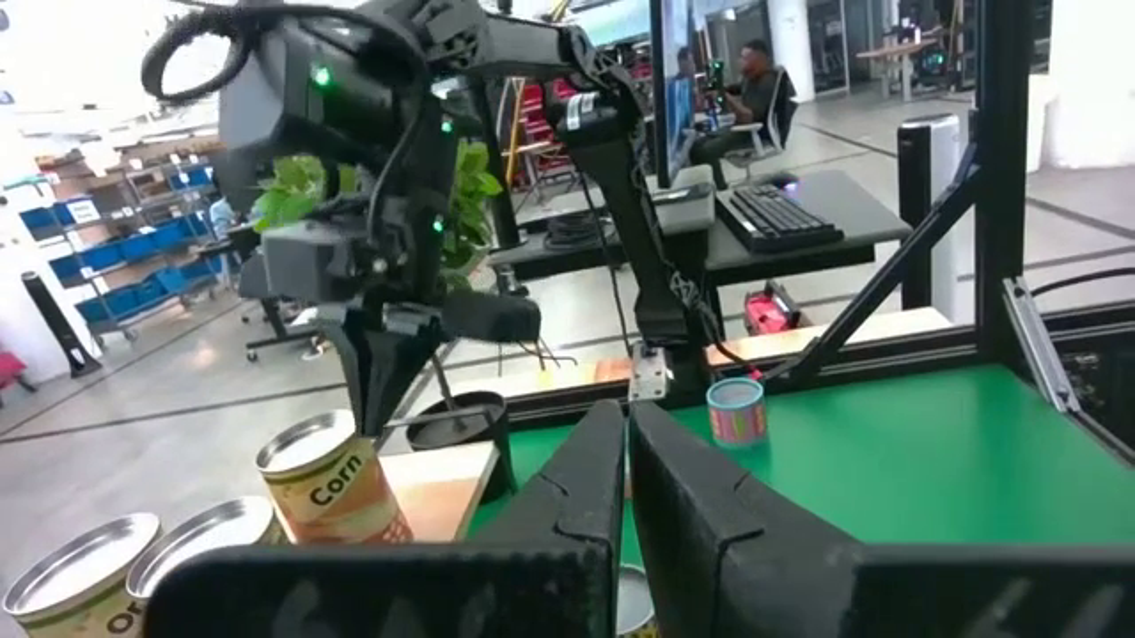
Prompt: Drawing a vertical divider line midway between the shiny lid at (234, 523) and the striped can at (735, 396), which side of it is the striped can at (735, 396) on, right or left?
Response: right

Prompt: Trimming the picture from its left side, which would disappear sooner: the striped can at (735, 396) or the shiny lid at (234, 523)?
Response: the shiny lid

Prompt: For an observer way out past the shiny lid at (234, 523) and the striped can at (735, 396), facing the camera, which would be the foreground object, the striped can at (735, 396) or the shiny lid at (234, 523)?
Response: the striped can

